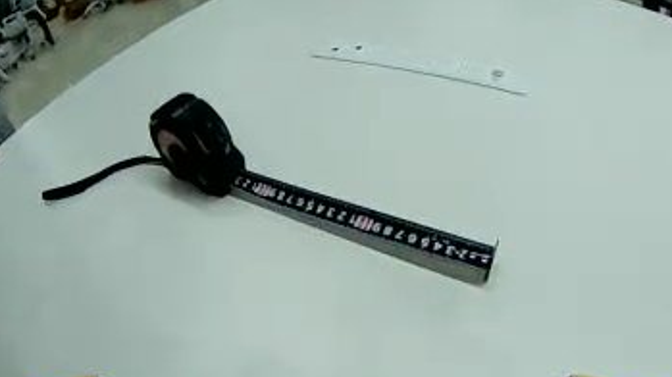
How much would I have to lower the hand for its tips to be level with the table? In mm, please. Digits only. 113
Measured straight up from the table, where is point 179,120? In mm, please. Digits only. 77
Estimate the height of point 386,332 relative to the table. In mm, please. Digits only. 0
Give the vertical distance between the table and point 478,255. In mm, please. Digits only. 16
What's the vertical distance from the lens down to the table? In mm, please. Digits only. 245
